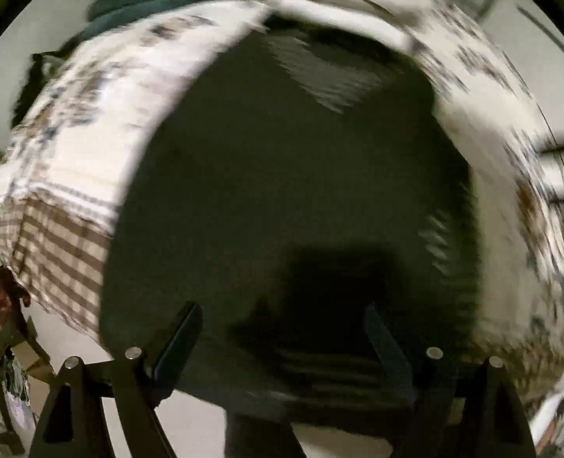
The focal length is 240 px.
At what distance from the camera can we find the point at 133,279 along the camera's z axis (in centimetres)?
22.5

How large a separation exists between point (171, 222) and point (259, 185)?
0.340 feet

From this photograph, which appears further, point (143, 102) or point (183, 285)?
point (143, 102)

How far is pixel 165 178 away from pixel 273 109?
15.8 cm

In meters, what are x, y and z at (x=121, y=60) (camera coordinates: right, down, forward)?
(-0.387, -0.411, 0.376)

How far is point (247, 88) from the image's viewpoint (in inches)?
11.69

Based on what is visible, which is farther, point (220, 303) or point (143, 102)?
point (143, 102)

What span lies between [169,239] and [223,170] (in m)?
0.095

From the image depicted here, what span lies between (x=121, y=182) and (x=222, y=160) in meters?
0.146

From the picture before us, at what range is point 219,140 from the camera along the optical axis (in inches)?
10.58

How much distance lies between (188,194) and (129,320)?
6.16 inches

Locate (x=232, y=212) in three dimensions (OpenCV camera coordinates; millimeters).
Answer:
(-49, -17, 239)

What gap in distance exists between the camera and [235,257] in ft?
0.734

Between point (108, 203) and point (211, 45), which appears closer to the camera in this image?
point (108, 203)

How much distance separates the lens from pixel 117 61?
1.238ft

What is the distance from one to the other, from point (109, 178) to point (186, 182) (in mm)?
133

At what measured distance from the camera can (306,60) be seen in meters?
0.315

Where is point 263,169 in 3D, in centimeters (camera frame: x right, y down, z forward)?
(-1.9, -6.4, 25.2)

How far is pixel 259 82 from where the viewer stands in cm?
30.1

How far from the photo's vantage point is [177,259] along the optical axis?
0.748 ft

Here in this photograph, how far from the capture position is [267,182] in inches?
9.69
